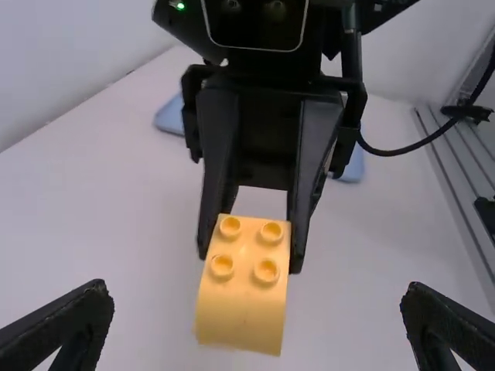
Prompt: distance gripper fingertips→the yellow block?
Response: Roughly 1.0 centimetres

